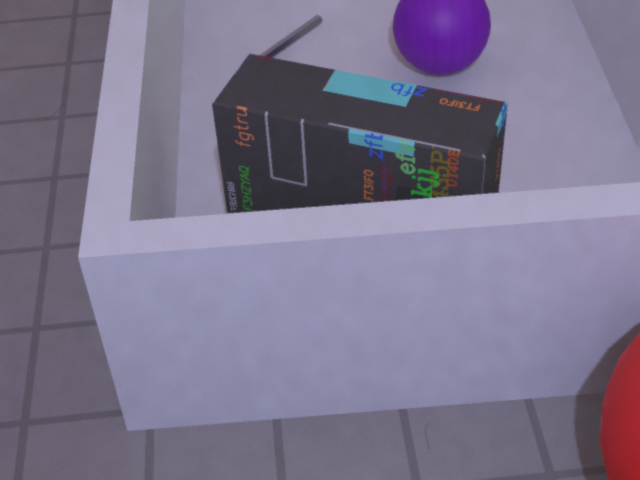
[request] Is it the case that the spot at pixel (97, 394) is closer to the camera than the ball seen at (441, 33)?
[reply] yes
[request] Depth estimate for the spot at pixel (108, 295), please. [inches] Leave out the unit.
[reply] 11.0
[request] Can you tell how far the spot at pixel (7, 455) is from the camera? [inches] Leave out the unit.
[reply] 12.5
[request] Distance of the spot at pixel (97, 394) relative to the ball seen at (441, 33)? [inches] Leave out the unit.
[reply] 7.6
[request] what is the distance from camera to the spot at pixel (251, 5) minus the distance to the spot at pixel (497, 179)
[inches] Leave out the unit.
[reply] 6.3
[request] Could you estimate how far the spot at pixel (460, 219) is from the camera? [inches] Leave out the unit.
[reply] 10.8
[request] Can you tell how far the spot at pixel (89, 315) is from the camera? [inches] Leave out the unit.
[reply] 14.1
